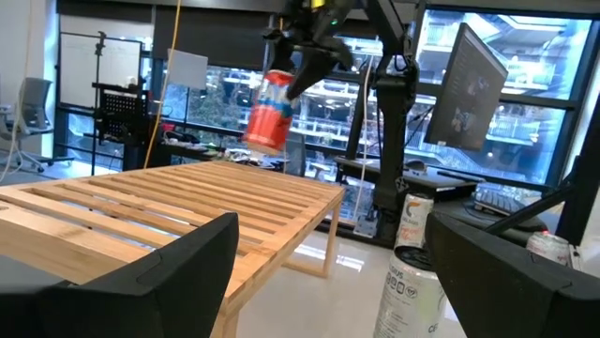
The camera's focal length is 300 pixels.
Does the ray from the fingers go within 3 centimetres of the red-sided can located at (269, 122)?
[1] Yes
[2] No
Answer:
[2]
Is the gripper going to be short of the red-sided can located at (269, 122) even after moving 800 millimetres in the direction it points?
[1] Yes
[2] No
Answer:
[2]
